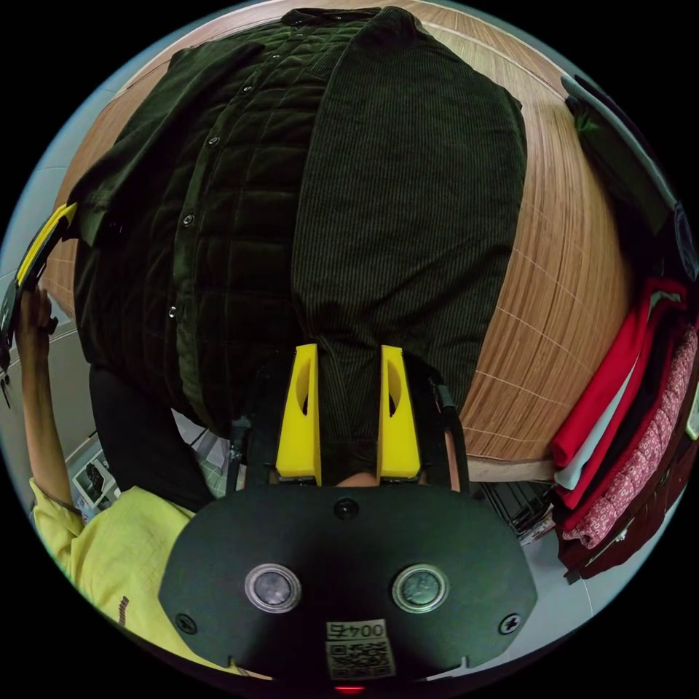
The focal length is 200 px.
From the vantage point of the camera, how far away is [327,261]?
0.451 feet

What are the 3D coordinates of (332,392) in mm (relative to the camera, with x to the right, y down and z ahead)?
(-15, 33, 168)

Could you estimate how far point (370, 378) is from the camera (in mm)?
166

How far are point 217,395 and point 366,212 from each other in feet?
0.699

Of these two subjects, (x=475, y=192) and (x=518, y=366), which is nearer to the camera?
(x=475, y=192)

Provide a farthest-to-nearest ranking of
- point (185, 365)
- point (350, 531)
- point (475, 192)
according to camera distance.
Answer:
point (185, 365), point (475, 192), point (350, 531)

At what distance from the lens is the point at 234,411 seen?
0.189m

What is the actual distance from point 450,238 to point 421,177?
0.180ft

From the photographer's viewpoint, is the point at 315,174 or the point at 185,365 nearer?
the point at 315,174

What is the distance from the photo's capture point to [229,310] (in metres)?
0.153

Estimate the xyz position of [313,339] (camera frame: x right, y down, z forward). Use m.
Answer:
(-0.029, -0.011, 0.158)

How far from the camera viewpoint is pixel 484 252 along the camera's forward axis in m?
0.127

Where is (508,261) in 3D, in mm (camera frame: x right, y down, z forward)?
(133, -77, 129)

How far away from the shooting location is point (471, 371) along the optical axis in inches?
6.22

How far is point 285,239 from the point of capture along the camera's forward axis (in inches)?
5.50

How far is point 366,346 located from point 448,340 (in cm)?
6.8

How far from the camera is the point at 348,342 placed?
15.9 cm

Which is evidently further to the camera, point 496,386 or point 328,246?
point 496,386

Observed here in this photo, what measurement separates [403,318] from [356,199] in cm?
9.8

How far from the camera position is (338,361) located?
162 mm

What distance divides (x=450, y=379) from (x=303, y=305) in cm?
13.5

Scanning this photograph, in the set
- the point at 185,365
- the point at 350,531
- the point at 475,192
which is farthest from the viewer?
the point at 185,365

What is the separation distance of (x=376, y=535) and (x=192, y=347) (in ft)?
0.673
